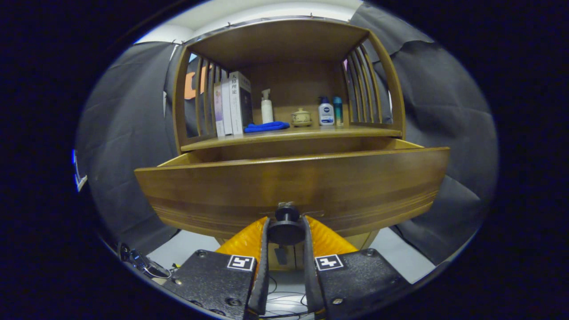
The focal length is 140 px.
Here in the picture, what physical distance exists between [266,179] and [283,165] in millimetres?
25

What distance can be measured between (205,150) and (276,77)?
0.47 metres

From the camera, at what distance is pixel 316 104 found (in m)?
0.56

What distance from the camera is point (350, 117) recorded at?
55.7cm

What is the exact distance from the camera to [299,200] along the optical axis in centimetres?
15.0

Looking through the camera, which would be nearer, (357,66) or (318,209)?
(318,209)

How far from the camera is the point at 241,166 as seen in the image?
0.459ft

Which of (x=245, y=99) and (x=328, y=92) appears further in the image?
(x=328, y=92)

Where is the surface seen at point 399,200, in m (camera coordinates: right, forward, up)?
(0.159, 0.150, -0.062)

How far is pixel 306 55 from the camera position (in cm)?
44.0

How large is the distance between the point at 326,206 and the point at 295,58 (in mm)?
666

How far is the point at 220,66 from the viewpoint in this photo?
0.42 metres

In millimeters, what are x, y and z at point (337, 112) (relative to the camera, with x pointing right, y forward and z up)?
(209, 552, 241)

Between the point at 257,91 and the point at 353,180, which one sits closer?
the point at 353,180

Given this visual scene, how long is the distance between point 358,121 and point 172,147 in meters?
1.23

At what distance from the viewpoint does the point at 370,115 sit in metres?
0.38

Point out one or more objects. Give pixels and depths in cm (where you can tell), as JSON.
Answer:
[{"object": "cabinet", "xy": [289, 133]}, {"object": "countertop", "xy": [311, 132], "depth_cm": 27.0}, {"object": "blue cap", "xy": [323, 100], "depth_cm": 52.6}]

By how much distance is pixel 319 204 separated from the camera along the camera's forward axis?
0.15 m
